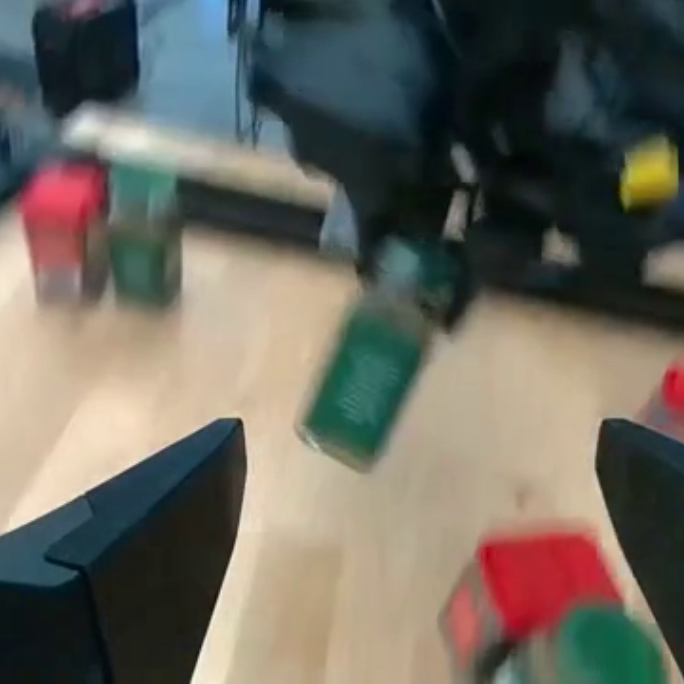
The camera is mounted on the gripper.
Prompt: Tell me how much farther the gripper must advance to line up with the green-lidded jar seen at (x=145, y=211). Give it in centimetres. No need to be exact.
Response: 33 cm

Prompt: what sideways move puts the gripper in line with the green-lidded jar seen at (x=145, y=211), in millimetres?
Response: Left: 162 mm

